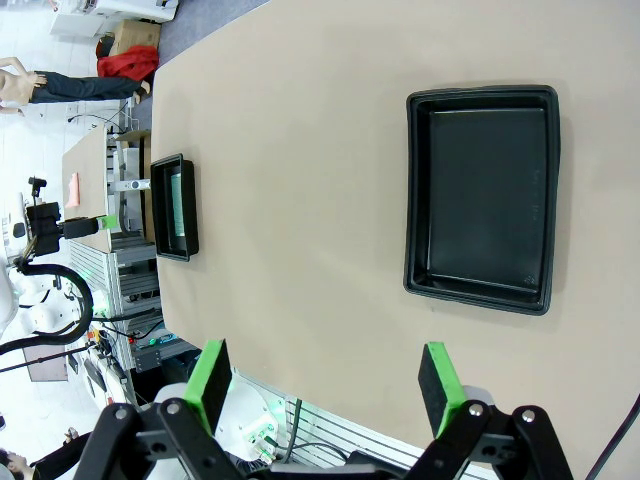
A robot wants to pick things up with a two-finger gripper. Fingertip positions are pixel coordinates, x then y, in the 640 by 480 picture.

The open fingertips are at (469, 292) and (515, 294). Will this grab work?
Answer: No

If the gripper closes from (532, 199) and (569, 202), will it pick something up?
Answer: Yes

